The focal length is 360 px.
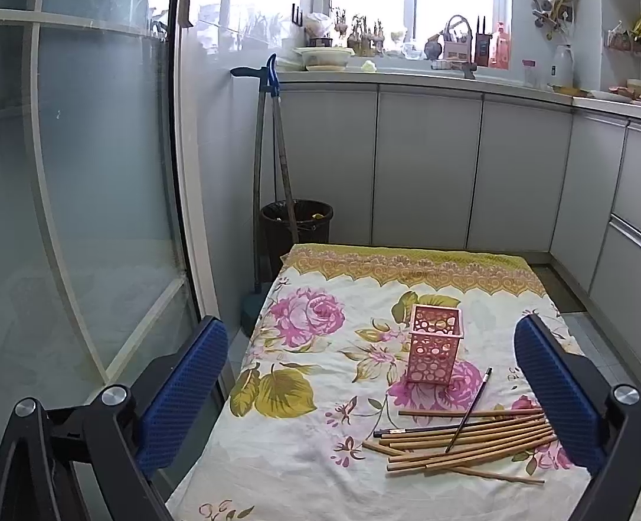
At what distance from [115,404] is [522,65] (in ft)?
6.819

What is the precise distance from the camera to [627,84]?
1131 millimetres

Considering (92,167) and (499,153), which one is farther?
(499,153)

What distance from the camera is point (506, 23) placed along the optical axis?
4.770 ft

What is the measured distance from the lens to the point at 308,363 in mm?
578

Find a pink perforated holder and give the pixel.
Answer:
(434, 345)

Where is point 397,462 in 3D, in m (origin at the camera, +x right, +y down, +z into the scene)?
(0.085, 0.252, 0.395)

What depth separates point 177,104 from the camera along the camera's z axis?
471 millimetres

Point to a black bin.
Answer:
[305, 227]

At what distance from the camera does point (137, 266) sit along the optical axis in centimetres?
44.6

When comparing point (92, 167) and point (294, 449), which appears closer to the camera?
point (92, 167)

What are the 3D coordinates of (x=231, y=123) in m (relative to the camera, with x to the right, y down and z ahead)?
(-0.264, -0.382, 0.973)

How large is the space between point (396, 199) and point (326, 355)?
3.120ft

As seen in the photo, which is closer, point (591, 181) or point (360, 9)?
point (591, 181)

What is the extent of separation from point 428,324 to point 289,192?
607 mm

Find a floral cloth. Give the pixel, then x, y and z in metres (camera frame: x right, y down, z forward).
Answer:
(303, 472), at (-0.030, 0.259, 0.392)

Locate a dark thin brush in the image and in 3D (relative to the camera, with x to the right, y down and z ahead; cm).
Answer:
(470, 410), at (20.6, 22.2, 46.3)

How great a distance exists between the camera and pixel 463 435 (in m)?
0.422

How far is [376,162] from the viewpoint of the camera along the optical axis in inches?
53.29

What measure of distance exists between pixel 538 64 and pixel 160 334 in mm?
2016

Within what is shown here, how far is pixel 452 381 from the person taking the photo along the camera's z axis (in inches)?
20.74

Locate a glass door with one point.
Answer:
[37,165]
